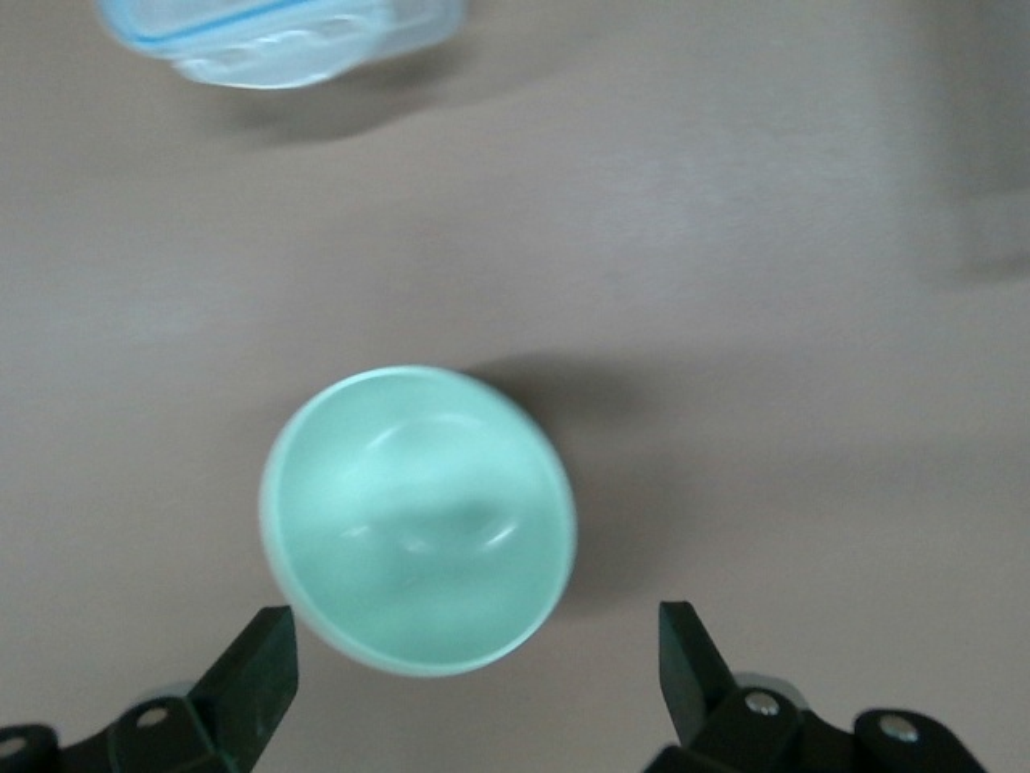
> Planning a pinch grasp on the green bowl seen at x=420, y=511: how wide is it (centimeters)? Number only.
13.8
> How far is the green bowl seen at x=420, y=511 from me, looking through this camera (centimeters)? Number only.
30.7
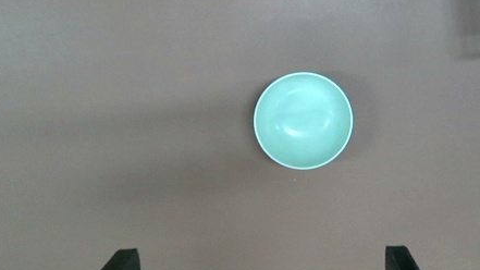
> How far is the green bowl seen at x=304, y=117 from me, looking through this camera (centimeters)? Number only.
61.7
